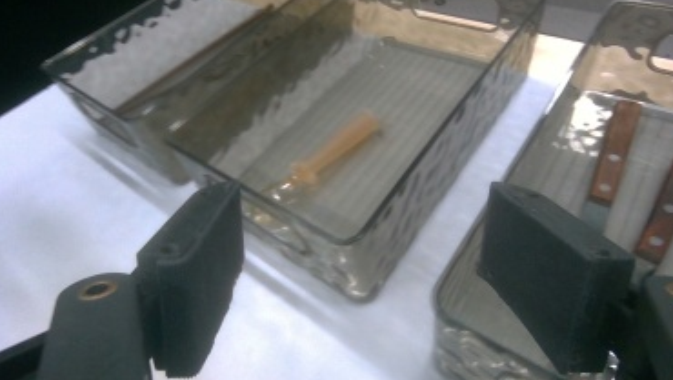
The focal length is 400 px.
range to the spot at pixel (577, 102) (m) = 0.314
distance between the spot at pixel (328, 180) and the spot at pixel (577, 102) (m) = 0.207
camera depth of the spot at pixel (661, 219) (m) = 0.239
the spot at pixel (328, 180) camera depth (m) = 0.304
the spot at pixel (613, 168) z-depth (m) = 0.257
